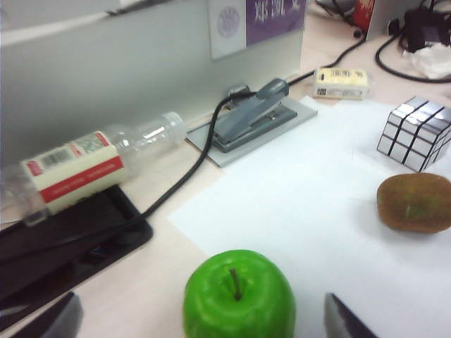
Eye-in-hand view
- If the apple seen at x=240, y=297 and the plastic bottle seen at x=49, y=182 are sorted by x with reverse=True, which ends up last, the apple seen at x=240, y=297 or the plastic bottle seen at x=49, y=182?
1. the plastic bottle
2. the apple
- 1
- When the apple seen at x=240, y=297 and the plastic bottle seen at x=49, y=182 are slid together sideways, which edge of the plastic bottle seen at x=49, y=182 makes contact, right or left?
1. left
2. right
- 2
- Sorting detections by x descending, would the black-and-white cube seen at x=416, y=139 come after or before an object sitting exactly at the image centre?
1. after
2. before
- 2
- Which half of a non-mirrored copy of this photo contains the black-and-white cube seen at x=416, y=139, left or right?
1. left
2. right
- 2
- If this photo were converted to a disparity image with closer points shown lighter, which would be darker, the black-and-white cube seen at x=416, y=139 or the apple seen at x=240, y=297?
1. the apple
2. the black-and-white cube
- 2
